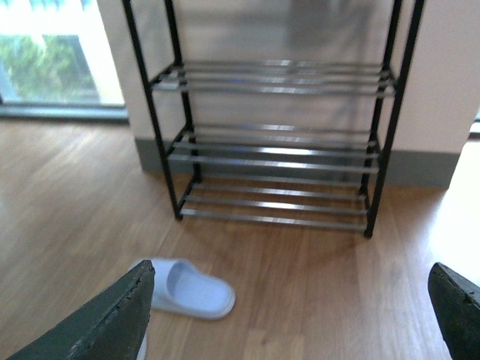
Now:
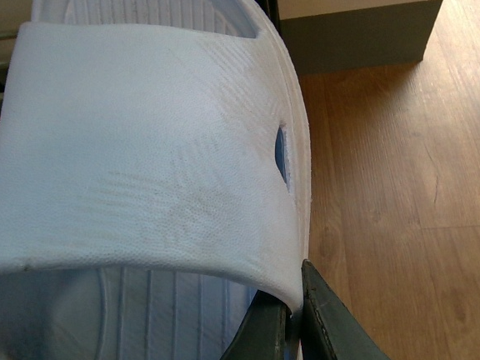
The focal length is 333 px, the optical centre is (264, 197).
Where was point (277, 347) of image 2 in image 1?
on the gripper
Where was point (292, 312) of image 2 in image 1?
on the gripper
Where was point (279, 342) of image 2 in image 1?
on the gripper
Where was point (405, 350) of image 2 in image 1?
out of view
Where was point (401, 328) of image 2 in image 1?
out of view
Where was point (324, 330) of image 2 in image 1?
on the gripper
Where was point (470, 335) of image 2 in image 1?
out of view
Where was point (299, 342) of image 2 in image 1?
on the gripper
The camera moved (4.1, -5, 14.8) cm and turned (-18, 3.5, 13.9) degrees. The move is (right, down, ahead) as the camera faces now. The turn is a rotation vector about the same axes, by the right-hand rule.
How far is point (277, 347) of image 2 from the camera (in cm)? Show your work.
In image 1: it moves with the camera, so can't triangulate
Depth by eye ≈ 6.4 cm
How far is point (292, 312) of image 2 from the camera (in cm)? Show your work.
In image 1: it moves with the camera, so can't triangulate
Depth by eye ≈ 7.8 cm
